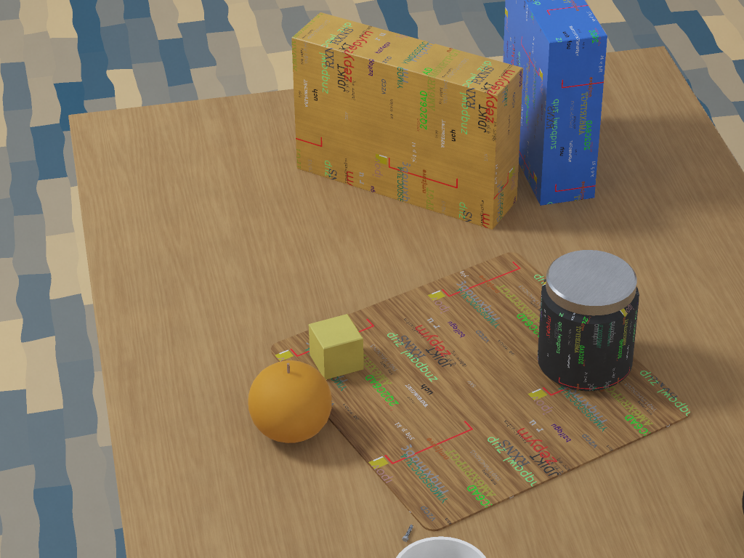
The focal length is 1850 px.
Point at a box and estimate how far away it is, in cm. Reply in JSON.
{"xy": [557, 94], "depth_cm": 186.9}
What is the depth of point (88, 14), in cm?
381.1
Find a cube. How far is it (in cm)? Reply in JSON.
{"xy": [336, 346], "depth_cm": 171.2}
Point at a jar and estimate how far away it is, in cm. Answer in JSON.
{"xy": [588, 320], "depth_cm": 166.0}
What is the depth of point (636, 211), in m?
1.942
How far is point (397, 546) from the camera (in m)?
1.568
